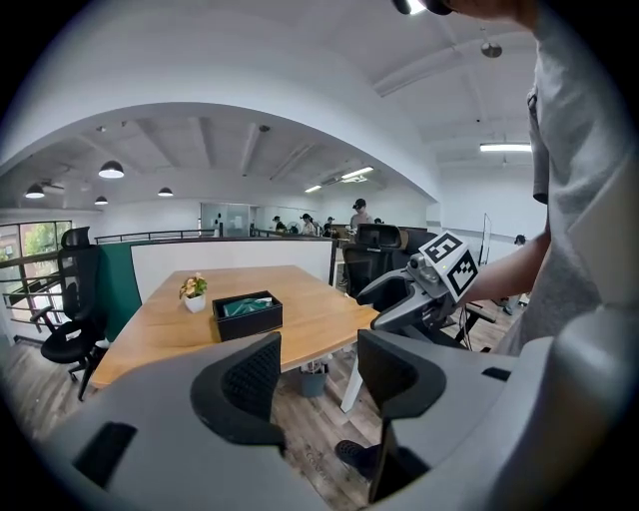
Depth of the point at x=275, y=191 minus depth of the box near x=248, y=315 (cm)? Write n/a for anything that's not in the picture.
510.4cm
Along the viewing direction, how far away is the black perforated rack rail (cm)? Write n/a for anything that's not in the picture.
n/a
